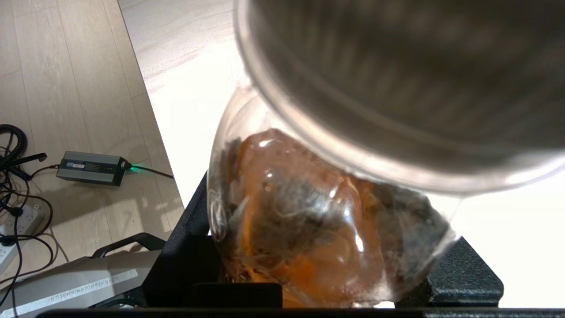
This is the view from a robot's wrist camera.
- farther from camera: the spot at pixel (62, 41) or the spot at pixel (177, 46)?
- the spot at pixel (62, 41)
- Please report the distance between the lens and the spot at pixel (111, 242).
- 999 millimeters
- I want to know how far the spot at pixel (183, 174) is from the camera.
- 245 millimeters
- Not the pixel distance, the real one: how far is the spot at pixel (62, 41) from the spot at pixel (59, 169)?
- 737 millimeters
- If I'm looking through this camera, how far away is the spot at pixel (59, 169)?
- 1059 millimeters
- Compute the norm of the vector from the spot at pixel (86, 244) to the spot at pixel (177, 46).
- 1008 millimeters
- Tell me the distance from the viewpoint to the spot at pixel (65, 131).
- 1184 millimeters
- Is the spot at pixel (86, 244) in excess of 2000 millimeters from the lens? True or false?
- false
